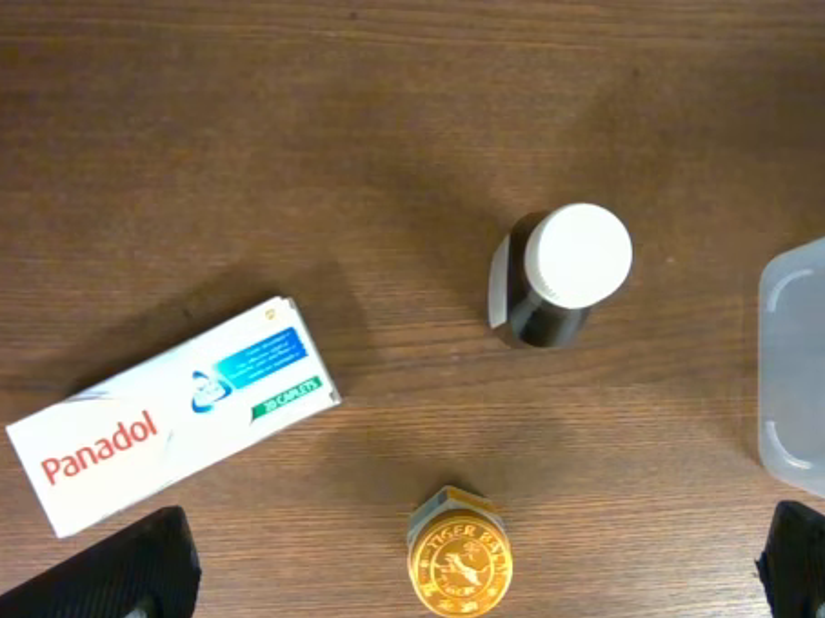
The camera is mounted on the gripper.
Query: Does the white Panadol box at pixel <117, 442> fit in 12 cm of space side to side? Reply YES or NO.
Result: YES
